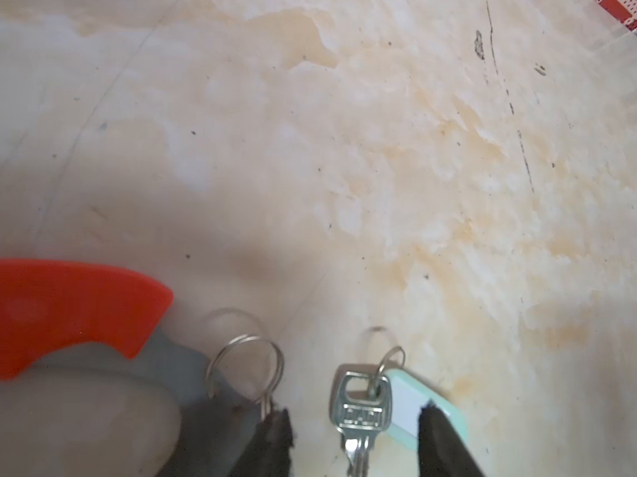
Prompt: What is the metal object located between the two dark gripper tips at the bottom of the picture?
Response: It is a key.

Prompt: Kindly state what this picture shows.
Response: The picture shows a close view of a stained beige surface on which a tagged key, a metal ring and a red curved object are visible, with dark gripper tips at the bottom edge.

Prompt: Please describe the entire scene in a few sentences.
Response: A worn, beige surface with stains, scratches and dark marks fills most of the view. Near the bottom are a metal key with a pale teal tag and a separate metal ring, partly hidden by the dark tips of a gripper. At the left is a curved red object, and a small part of a red and white item appears in the upper right corner.

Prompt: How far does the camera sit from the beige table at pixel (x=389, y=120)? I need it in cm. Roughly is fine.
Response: 18 centimeters

